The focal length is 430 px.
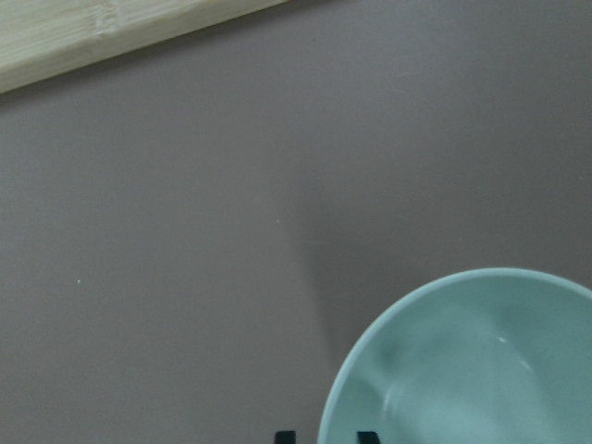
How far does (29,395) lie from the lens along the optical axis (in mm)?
197

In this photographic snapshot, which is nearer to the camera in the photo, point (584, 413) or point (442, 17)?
point (584, 413)

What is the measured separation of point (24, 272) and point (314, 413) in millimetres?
154

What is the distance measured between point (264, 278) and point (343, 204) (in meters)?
0.054

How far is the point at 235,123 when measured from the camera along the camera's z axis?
222mm

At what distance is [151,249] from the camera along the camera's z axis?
0.688ft

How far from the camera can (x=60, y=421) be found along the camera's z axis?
0.640 feet

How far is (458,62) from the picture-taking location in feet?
0.760

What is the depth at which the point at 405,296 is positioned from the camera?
210 mm

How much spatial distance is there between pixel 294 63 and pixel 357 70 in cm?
3.4

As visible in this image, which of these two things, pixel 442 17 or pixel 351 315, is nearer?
pixel 351 315

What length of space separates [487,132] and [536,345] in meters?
0.108

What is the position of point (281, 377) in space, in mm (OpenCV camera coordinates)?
(-7, 72, 201)

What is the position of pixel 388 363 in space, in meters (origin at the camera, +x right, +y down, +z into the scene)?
(0.043, 0.064, 0.199)

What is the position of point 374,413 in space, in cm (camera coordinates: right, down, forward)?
(3.5, 8.6, 19.6)

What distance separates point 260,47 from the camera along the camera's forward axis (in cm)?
22.9

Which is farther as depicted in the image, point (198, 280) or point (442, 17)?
point (442, 17)

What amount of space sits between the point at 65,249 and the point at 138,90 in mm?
88

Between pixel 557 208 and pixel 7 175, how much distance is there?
0.912 feet

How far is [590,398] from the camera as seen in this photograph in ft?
0.621

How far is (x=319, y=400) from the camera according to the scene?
0.657ft
